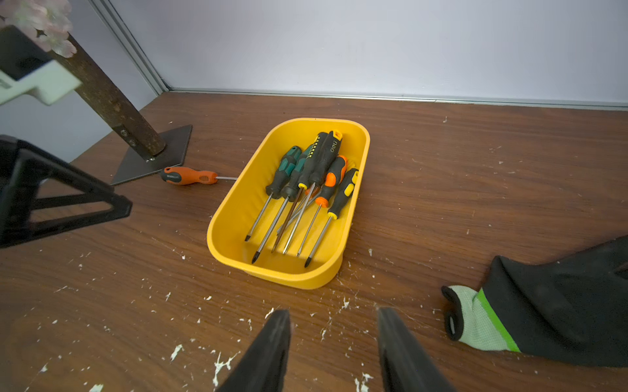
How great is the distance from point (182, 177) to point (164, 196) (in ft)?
0.20

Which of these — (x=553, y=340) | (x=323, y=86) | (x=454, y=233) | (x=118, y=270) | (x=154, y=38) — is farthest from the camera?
(x=154, y=38)

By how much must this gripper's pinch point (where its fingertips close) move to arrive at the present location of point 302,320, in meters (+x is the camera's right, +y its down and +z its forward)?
(-0.031, 0.080, 0.156)

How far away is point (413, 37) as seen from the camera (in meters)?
0.42

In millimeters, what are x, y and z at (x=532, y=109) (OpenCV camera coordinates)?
(397, -158, 420)

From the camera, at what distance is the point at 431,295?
9.75 inches

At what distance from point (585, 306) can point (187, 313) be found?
1.388ft

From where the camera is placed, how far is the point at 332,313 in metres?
0.25

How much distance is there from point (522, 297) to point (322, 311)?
0.20m

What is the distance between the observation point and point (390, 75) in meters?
0.48

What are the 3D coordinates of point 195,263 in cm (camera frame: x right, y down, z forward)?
(-18.8, 9.0, 32.0)

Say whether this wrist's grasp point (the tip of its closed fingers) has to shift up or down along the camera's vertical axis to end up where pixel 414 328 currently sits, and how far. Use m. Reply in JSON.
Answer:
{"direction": "down", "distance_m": 0.077}

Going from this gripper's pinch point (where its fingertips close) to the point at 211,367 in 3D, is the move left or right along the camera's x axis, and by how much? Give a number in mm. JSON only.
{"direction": "left", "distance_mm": 128}

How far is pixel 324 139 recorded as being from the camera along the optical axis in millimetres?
348

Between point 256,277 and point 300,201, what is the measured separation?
123 millimetres

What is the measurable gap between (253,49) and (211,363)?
0.59 m

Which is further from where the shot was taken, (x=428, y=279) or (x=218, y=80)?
(x=218, y=80)

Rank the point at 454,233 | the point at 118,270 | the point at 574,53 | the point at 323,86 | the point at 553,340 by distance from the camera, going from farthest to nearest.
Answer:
1. the point at 323,86
2. the point at 574,53
3. the point at 118,270
4. the point at 454,233
5. the point at 553,340

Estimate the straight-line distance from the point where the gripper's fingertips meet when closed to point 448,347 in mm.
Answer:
190

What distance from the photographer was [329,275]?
24.0 centimetres

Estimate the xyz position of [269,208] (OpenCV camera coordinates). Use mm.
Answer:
(-88, 17, 353)

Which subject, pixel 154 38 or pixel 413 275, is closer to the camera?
pixel 413 275

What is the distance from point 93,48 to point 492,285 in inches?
37.62

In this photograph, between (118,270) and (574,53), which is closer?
(118,270)

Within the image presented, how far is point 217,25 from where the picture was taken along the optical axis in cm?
52.5

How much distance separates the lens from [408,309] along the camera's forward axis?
0.24m

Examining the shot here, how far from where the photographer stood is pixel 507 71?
0.42 meters
